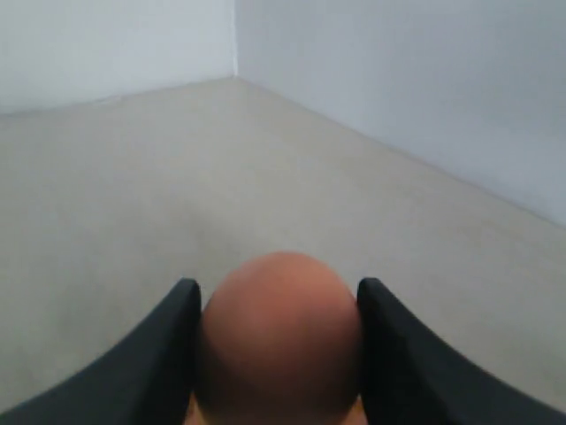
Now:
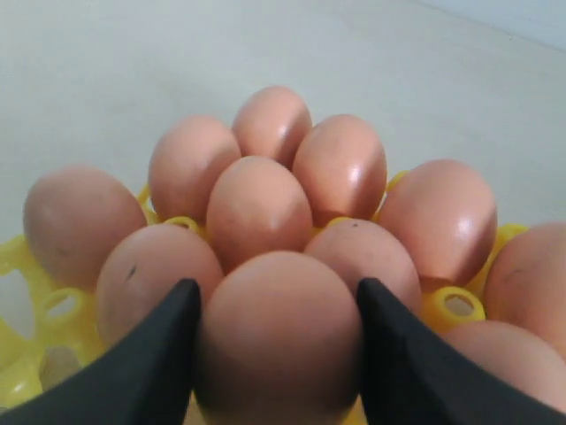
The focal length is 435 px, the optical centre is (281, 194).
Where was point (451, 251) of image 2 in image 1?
out of view
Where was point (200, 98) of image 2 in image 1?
[221, 238]
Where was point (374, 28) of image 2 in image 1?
[371, 177]
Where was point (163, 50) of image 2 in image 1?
[188, 186]
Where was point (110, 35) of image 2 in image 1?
[141, 167]
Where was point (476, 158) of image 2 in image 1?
[462, 318]
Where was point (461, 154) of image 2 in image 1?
[449, 313]
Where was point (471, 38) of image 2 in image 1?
[454, 193]
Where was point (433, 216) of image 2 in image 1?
hidden
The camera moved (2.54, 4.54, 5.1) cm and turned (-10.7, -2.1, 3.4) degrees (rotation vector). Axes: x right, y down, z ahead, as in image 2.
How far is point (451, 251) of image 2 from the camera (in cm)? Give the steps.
Match in image 1: out of view, so can't triangulate
Depth ≈ 15.2 cm
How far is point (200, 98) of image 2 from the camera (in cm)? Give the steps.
Match in image 1: (221, 238)
Lens distortion: small
Corrected for the turn = (221, 238) rotated by (10.7, 2.1, -3.4) degrees = (238, 160)
Shift in y = 160 - 98 = 62 px
Pixels from centre = 160 - 194 = -34 px
Depth = (focal length * move down - pixels from centre * move ahead) / shift = (435 * 4.54 - (-34) * 5.1) / 62 = (1974.9 - (-173.4)) / 62 = 2148.3 / 62 = 34.7 cm
